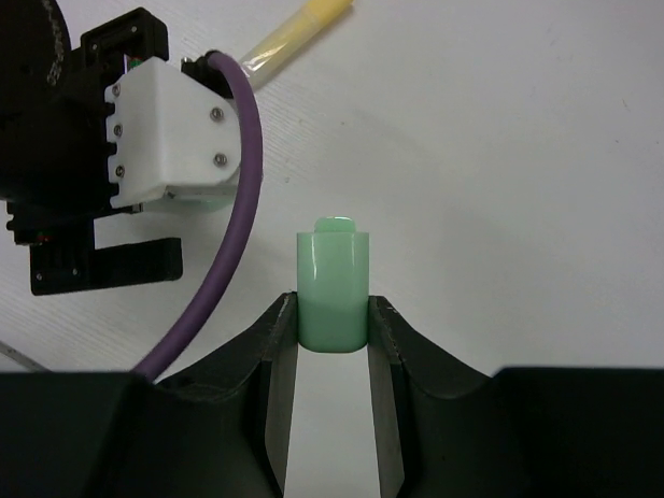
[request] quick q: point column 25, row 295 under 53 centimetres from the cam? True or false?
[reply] True.
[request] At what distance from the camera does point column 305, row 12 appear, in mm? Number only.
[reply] 341
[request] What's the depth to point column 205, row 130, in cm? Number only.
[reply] 17.4
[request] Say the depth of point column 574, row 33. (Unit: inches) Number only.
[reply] 15.1
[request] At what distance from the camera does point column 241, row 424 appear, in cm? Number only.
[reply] 6.1
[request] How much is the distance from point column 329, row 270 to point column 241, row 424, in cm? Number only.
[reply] 7.6
